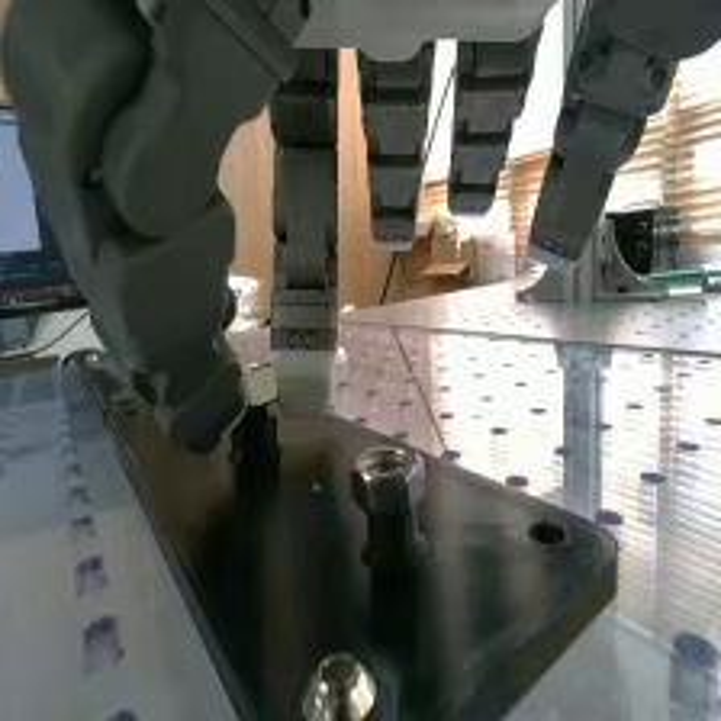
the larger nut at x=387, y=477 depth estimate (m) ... 0.08
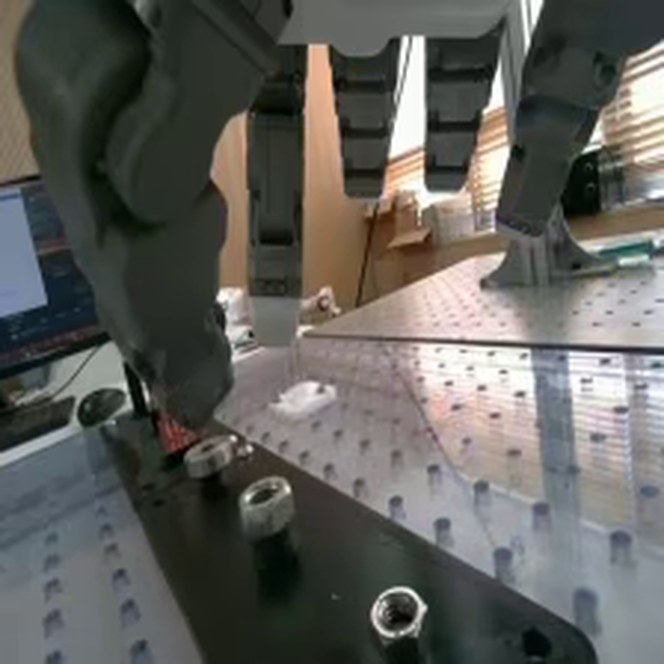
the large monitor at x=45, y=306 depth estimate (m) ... 0.90
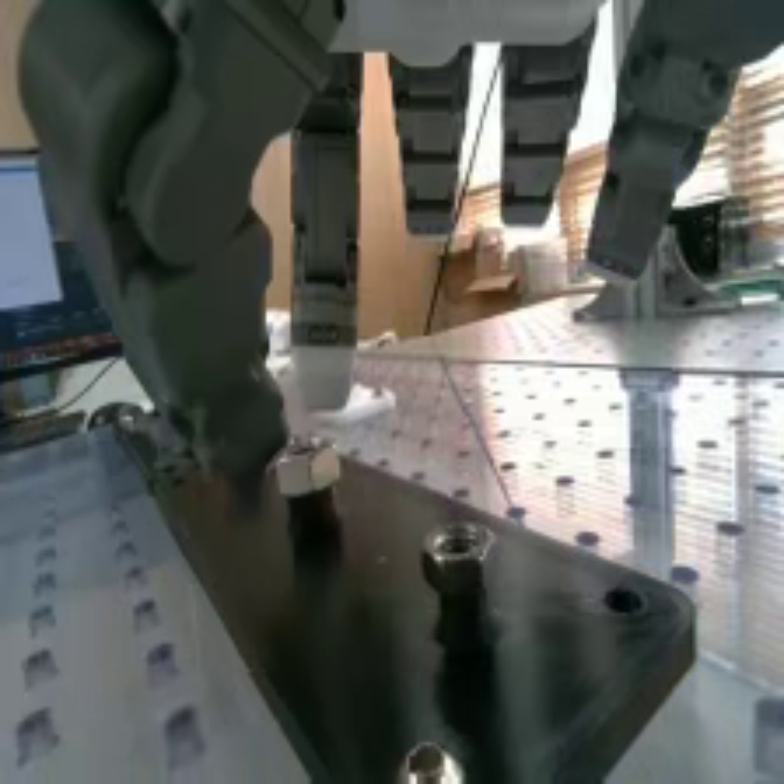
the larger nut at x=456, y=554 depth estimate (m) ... 0.09
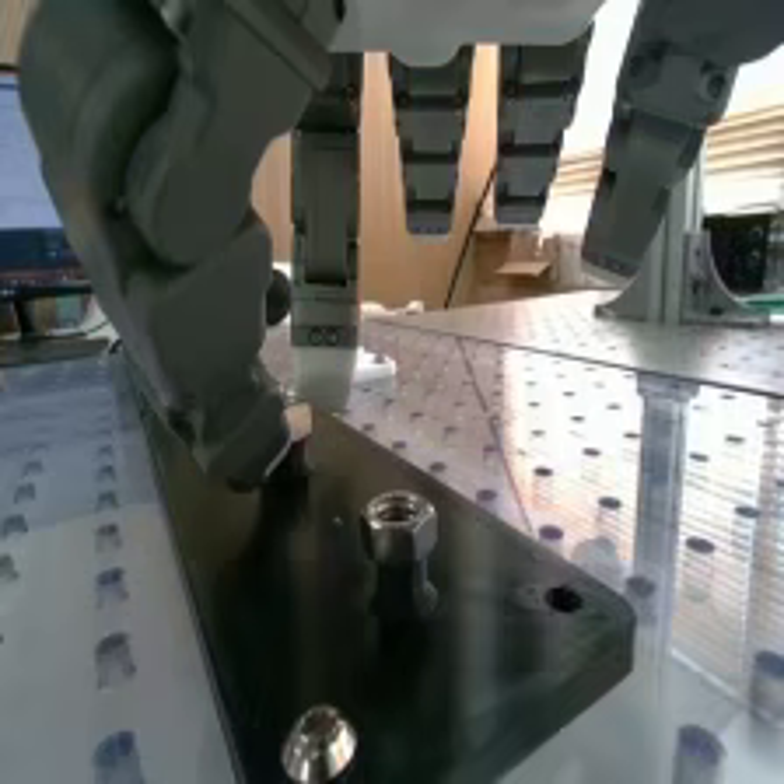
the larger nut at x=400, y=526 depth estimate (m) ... 0.08
